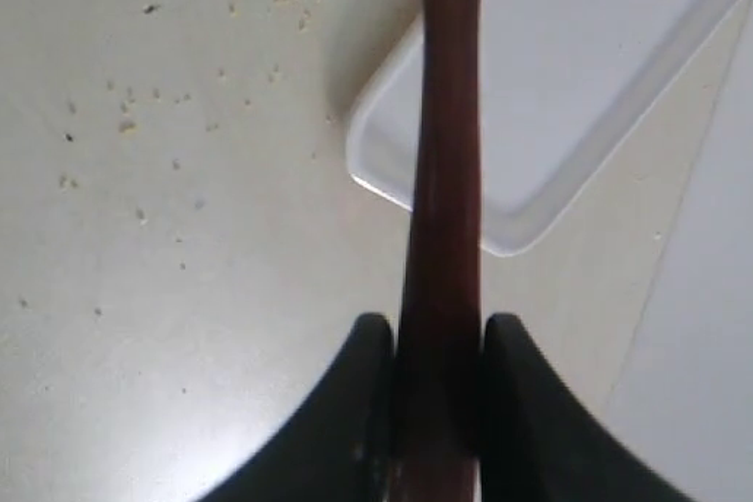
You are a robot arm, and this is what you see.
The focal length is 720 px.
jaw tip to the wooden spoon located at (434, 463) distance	1.8 cm
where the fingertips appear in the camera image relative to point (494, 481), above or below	above
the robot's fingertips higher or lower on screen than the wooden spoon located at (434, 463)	higher
